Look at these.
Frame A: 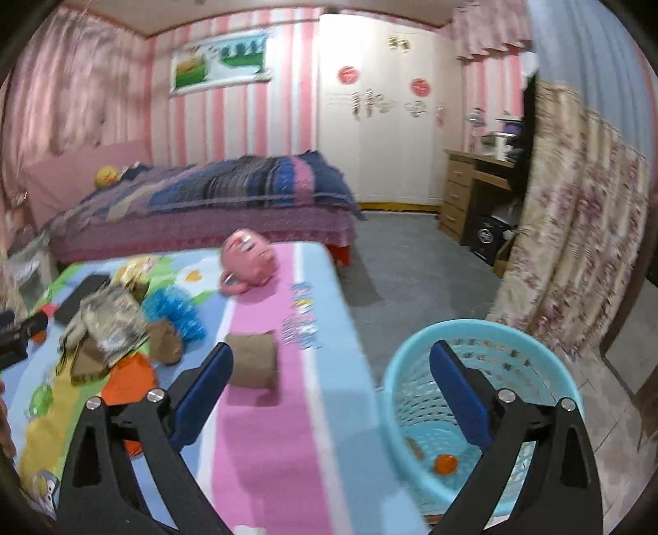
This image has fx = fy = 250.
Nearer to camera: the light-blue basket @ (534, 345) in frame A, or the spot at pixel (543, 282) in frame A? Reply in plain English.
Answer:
Between the light-blue basket @ (534, 345) in frame A and the spot at pixel (543, 282) in frame A, the one more in the foreground is the light-blue basket @ (534, 345) in frame A.
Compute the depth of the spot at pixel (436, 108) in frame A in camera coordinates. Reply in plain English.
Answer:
The distance between the lens and the spot at pixel (436, 108) in frame A is 211.5 centimetres.
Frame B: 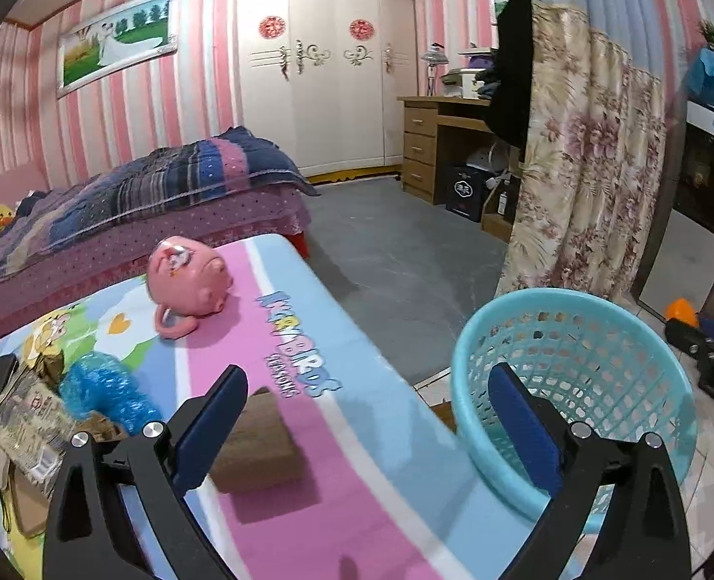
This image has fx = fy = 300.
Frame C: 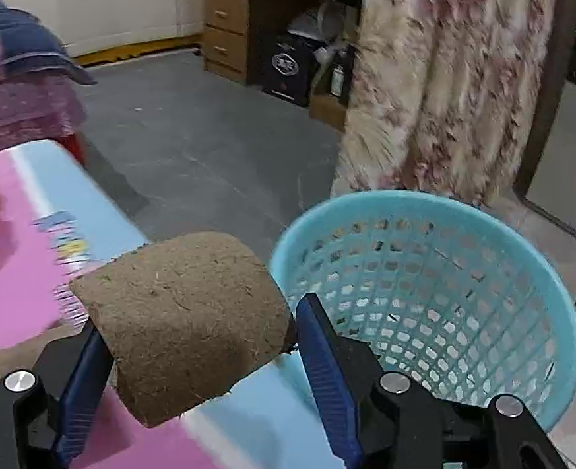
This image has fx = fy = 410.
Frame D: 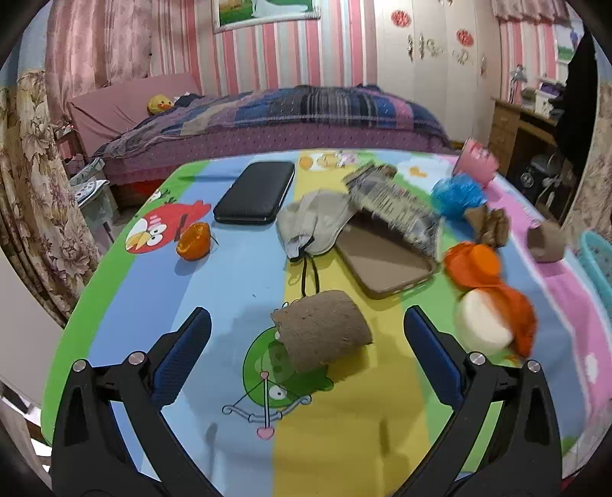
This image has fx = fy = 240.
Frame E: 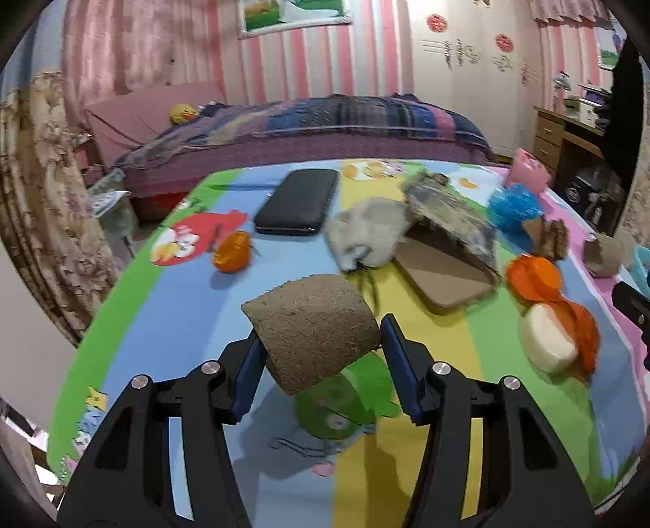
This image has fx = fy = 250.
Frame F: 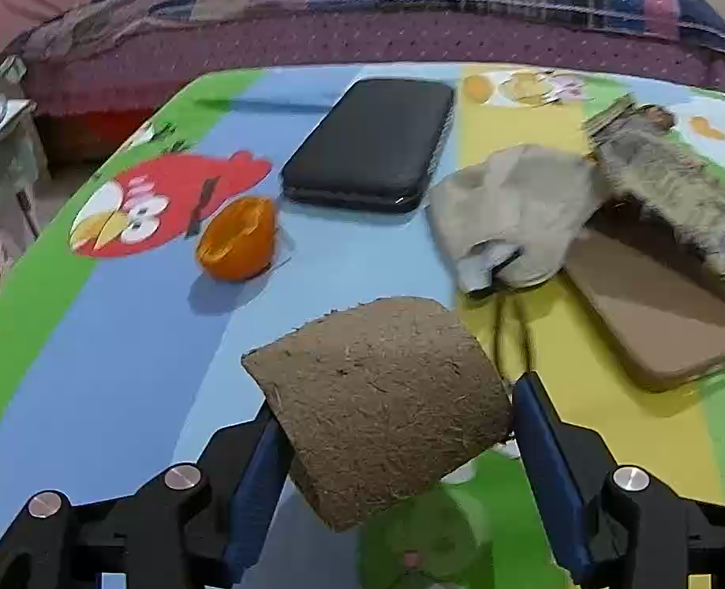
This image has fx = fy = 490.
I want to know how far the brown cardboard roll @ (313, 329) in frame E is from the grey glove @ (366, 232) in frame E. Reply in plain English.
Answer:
The brown cardboard roll @ (313, 329) in frame E and the grey glove @ (366, 232) in frame E are 13.1 centimetres apart.
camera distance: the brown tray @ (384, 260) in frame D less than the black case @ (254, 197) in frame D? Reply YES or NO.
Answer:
YES.
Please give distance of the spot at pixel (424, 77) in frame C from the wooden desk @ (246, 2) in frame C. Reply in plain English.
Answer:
Measured in 3D, the distance from the spot at pixel (424, 77) in frame C to the wooden desk @ (246, 2) in frame C is 141.0 centimetres.
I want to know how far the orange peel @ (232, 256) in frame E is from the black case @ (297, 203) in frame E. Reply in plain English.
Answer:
The distance separating the orange peel @ (232, 256) in frame E and the black case @ (297, 203) in frame E is roughly 11.2 centimetres.
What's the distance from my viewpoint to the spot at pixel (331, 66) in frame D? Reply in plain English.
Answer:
The z-distance from the camera to the spot at pixel (331, 66) in frame D is 228.2 centimetres.
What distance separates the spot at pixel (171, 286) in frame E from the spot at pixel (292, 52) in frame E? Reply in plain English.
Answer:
Between the spot at pixel (171, 286) in frame E and the spot at pixel (292, 52) in frame E, the distance is 313.7 centimetres.
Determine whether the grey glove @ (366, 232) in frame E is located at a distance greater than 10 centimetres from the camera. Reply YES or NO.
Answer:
YES.
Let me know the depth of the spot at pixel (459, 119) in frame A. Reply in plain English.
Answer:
The spot at pixel (459, 119) in frame A lies at roughly 218.1 centimetres from the camera.
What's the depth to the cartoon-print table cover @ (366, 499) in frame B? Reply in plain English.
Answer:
In camera coordinates, the cartoon-print table cover @ (366, 499) in frame B has a depth of 14.6 centimetres.
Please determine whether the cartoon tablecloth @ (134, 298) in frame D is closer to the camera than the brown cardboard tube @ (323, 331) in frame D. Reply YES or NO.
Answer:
NO.
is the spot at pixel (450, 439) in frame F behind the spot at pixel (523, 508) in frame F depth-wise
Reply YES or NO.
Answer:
NO.
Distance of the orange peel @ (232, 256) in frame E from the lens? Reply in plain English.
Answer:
The picture puts the orange peel @ (232, 256) in frame E at a depth of 21.7 centimetres.
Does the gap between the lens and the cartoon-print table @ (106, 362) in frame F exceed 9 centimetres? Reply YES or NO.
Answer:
YES.
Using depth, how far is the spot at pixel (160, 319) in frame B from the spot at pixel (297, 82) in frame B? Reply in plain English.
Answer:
A string stretched from the spot at pixel (160, 319) in frame B to the spot at pixel (297, 82) in frame B would measure 234.8 centimetres.
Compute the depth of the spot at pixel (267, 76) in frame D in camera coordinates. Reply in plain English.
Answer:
From where the picture was taken, the spot at pixel (267, 76) in frame D is about 240.4 centimetres away.
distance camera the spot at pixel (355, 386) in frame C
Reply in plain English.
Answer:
Relative to the camera, the spot at pixel (355, 386) in frame C sits at a depth of 8.3 centimetres.
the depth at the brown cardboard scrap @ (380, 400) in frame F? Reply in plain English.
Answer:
By my estimate, the brown cardboard scrap @ (380, 400) in frame F is 10.7 centimetres from the camera.
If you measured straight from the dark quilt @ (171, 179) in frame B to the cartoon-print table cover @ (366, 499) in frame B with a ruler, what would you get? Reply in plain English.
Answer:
The direct distance between the dark quilt @ (171, 179) in frame B and the cartoon-print table cover @ (366, 499) in frame B works out to 107.2 centimetres.
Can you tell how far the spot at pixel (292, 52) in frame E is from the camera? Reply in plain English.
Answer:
The spot at pixel (292, 52) in frame E lies at roughly 218.3 centimetres from the camera.
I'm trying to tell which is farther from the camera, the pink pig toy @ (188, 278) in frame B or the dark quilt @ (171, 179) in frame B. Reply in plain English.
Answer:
Of the pink pig toy @ (188, 278) in frame B and the dark quilt @ (171, 179) in frame B, the one with the larger depth is the dark quilt.
